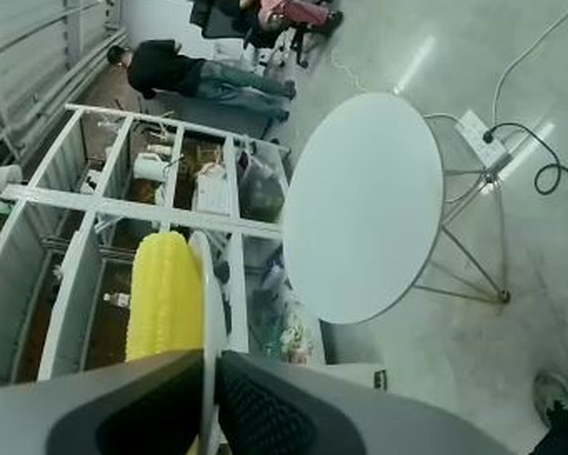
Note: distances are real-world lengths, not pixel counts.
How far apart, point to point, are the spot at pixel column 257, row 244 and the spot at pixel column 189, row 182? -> Just about 0.84 m.
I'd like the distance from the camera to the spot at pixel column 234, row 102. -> The spot at pixel column 234, row 102 sits about 2.12 m away.
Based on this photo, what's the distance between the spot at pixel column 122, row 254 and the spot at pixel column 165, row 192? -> It comes to 0.61 m.
